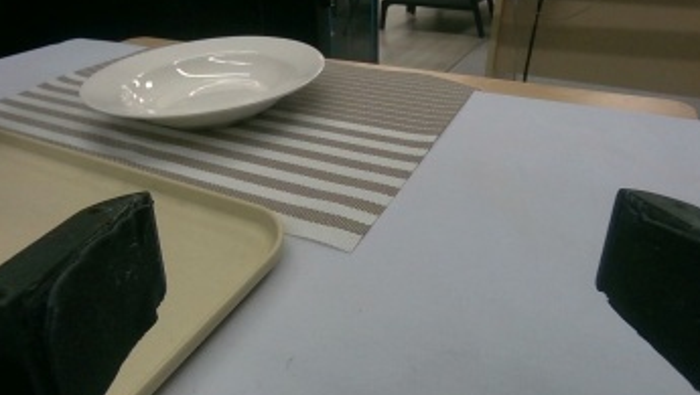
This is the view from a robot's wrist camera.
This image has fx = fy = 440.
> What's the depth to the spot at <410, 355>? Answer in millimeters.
184 mm.
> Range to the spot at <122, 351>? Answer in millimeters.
75 mm.
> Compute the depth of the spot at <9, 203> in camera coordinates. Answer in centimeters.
29.0 cm.
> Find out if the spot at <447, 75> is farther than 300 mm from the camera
Yes.
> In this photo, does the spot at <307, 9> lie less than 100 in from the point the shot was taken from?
Yes.
